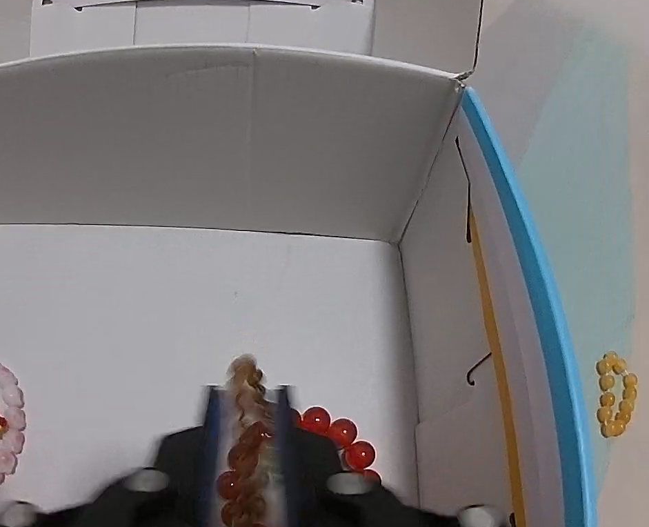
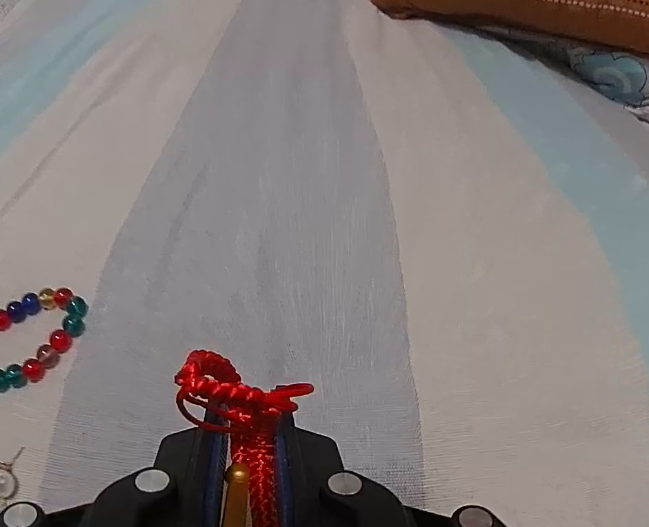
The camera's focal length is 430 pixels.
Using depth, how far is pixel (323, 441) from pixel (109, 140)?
27.1 cm.
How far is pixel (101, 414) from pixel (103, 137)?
21.5 cm.
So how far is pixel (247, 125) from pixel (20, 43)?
46.8 cm.
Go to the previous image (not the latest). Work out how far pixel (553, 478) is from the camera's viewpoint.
9.3 cm.
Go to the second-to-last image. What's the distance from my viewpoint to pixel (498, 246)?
14.1 cm.
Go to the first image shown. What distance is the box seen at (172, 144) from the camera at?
19.6 cm.
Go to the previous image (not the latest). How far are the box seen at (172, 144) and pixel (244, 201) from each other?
5.4 cm.
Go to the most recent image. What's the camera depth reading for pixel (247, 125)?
29.1 cm.
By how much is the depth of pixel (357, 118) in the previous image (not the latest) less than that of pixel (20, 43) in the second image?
25.3 cm.
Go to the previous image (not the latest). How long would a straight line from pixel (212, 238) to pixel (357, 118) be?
11.3 cm.
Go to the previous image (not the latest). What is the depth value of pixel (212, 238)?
24.7 cm.
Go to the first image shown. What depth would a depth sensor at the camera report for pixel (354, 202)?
23.5 cm.
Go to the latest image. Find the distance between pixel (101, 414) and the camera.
14.3 cm.
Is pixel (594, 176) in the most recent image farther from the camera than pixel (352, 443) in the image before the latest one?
Yes.
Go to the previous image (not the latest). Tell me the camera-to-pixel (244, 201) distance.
23.3 cm.
